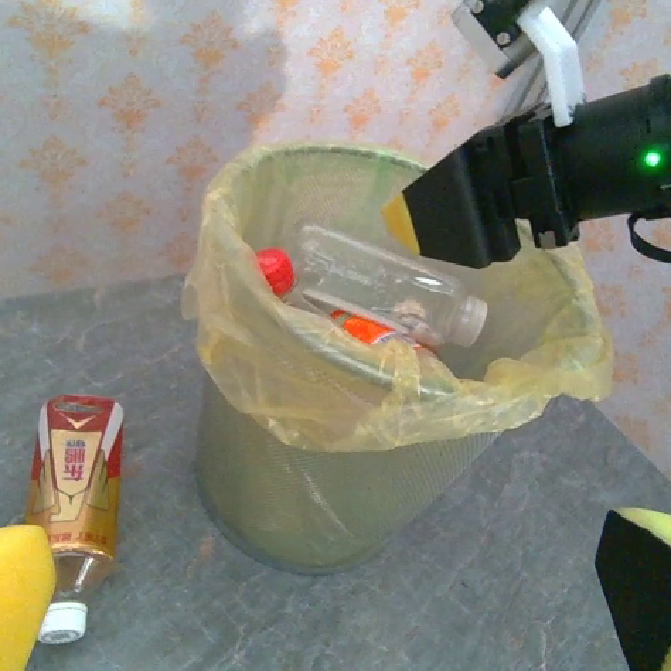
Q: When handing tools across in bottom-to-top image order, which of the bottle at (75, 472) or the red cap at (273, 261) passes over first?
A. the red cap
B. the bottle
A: B
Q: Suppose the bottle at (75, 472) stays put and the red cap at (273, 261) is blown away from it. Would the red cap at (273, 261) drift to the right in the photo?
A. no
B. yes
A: B
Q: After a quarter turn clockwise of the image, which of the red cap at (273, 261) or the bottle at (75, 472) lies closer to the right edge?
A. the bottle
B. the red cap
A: B
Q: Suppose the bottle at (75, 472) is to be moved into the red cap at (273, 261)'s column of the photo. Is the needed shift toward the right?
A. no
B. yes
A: B
